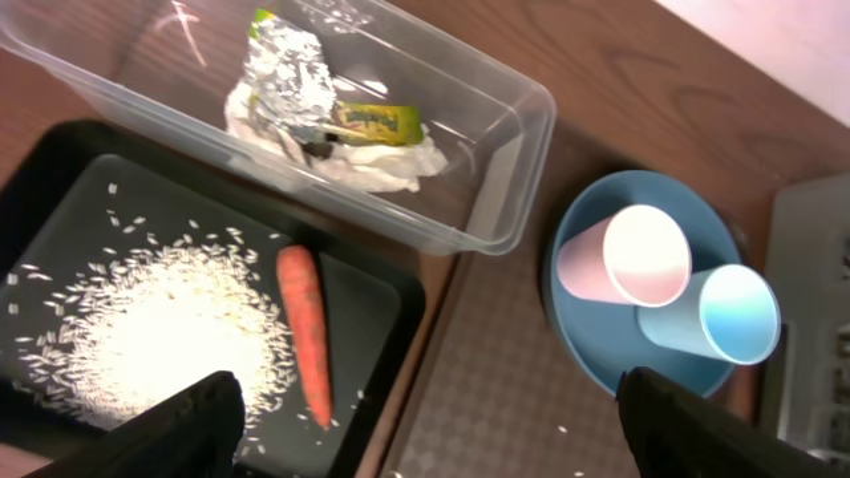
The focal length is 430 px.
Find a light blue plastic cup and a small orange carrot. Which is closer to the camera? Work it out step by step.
Light blue plastic cup: pixel (719, 323), depth ~ 36.5 cm
Small orange carrot: pixel (296, 266), depth ~ 30.6 cm
Comparison: 30.6 < 36.5
Answer: small orange carrot
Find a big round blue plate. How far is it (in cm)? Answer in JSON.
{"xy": [612, 349], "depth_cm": 39.1}
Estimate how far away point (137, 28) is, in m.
0.326
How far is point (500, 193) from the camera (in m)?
0.329
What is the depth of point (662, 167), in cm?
45.2
